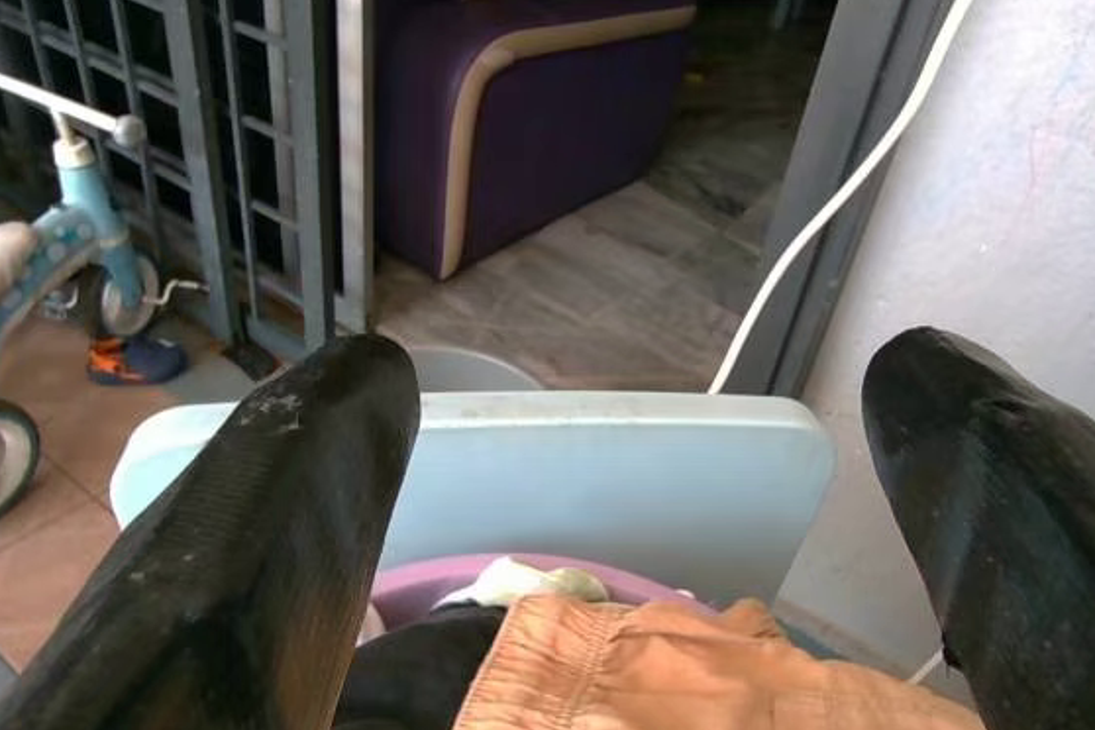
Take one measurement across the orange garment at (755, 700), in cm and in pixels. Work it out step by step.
Real size: about 16.8 cm
Endpoints: (468, 700), (942, 700)
Size in the image = 942 - 468 = 474 px
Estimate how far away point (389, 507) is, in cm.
9.5
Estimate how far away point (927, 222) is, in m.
0.730
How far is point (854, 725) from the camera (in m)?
0.269
